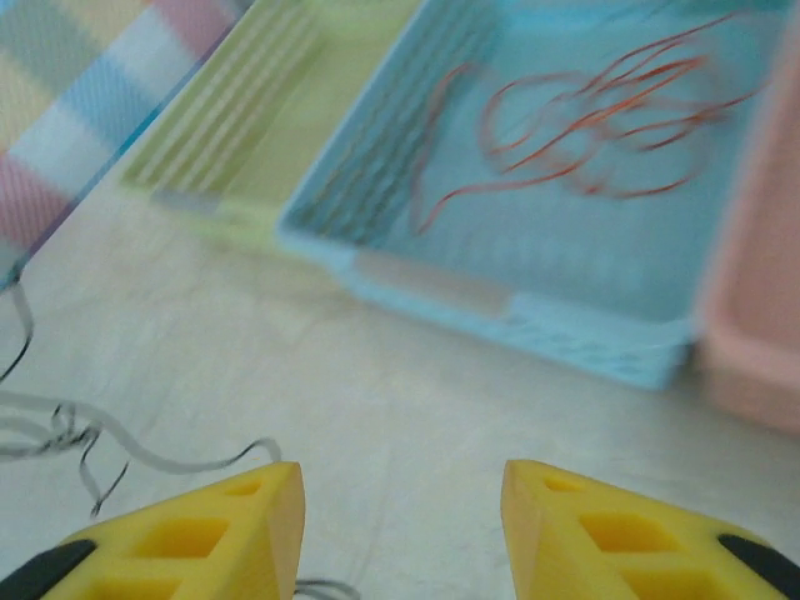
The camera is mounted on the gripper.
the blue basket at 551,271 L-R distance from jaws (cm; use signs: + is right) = +9
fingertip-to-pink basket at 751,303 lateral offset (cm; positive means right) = +16
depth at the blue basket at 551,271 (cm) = 28
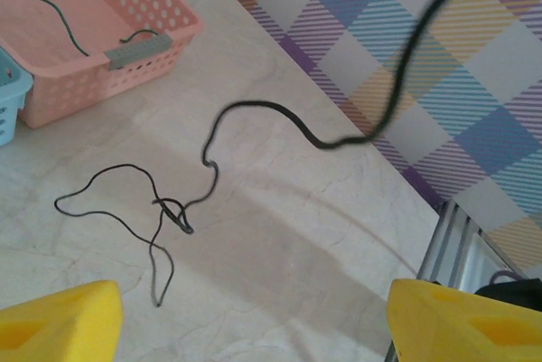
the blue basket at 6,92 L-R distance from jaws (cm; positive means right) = -17
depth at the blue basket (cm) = 24
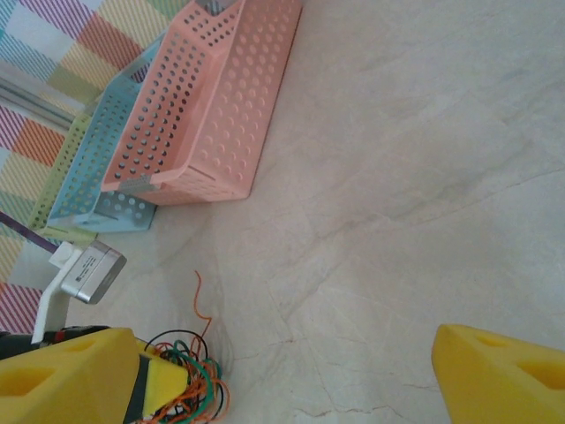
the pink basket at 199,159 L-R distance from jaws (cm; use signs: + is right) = -7
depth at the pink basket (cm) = 31
